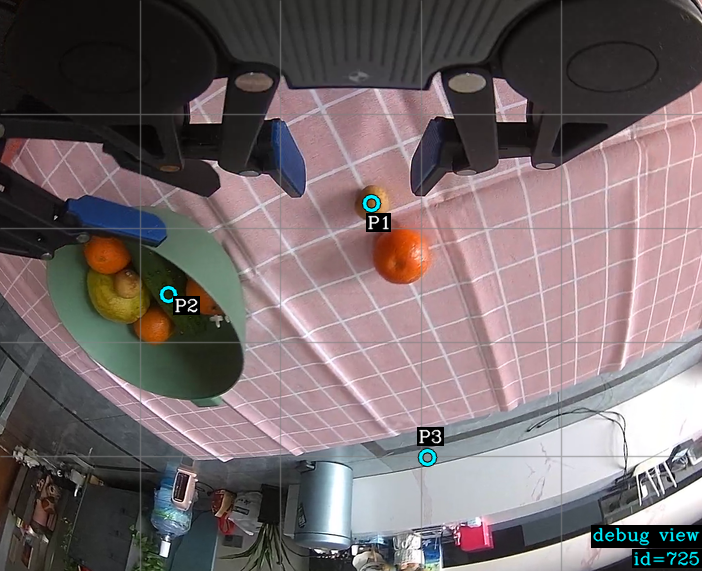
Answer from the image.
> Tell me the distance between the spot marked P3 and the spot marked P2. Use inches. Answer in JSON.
{"estimate_in": 58.2}
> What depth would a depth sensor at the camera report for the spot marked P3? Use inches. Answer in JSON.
{"estimate_in": 57.3}
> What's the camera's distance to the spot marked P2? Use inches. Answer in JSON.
{"estimate_in": 11.1}
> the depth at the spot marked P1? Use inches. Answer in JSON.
{"estimate_in": 9.7}
